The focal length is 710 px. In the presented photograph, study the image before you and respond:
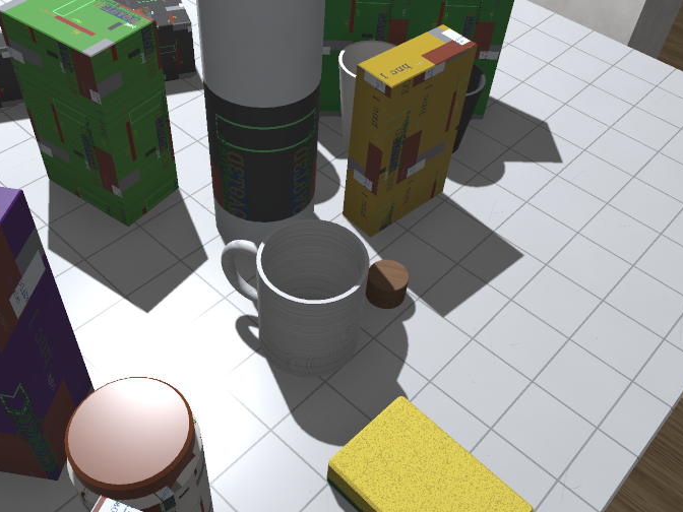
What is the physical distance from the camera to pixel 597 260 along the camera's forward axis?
639 mm

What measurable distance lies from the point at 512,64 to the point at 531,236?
0.926 ft

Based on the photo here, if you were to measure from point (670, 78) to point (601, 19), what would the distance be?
81.5 centimetres

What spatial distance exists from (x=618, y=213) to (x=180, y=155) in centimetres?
42.5

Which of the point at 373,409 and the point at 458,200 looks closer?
the point at 373,409

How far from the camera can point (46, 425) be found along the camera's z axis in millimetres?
439

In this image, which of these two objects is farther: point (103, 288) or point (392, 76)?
point (103, 288)

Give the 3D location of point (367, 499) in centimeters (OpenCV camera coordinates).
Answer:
(1.6, 15.4, 45.1)

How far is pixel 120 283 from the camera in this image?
585mm

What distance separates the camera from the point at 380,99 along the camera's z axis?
21.08 inches

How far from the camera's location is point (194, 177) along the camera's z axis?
2.218ft

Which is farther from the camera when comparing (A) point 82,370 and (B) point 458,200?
(B) point 458,200

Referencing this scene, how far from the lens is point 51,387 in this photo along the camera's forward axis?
1.439 feet

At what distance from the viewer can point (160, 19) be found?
2.403ft

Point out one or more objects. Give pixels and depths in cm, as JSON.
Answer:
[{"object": "cylinder", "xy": [386, 283], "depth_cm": 57.2}, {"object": "box", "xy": [405, 126], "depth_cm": 56.5}, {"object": "jar", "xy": [138, 448], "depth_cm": 34.4}]

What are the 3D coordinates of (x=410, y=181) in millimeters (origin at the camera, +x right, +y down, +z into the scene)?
(60, -66, 626)

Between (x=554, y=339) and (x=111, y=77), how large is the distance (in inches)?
15.69

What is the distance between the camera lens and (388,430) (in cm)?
48.3
